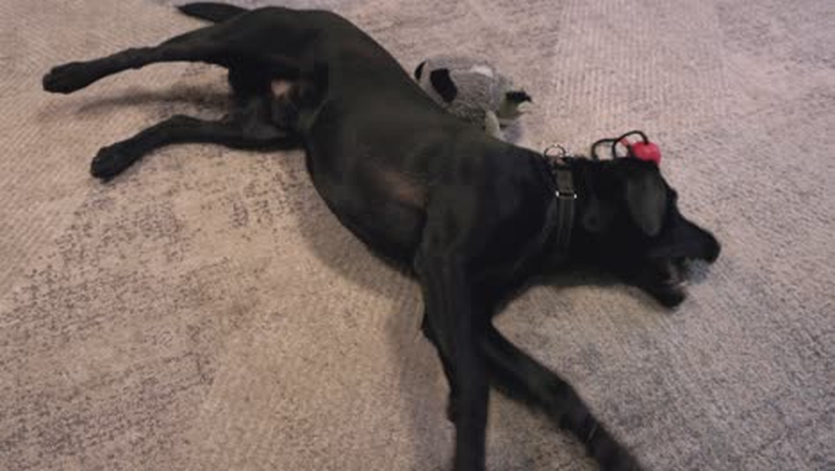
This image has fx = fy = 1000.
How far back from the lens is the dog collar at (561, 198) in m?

1.42 metres.

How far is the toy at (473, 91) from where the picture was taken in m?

1.60 metres.

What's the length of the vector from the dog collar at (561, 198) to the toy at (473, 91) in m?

0.28 metres.

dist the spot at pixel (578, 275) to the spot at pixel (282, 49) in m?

0.60 metres.

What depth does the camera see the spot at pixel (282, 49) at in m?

1.63 metres.

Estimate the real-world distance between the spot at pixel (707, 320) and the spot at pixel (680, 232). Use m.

0.14 metres.

